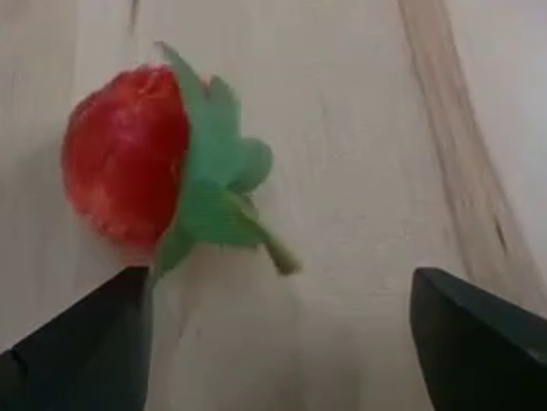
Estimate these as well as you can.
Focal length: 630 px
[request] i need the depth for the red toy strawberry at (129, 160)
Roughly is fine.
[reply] roughly 109 mm
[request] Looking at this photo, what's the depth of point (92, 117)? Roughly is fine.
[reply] roughly 112 mm
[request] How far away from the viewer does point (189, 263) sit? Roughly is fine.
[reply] roughly 122 mm
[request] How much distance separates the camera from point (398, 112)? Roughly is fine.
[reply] roughly 144 mm
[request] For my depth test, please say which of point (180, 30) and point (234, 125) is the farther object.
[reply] point (180, 30)
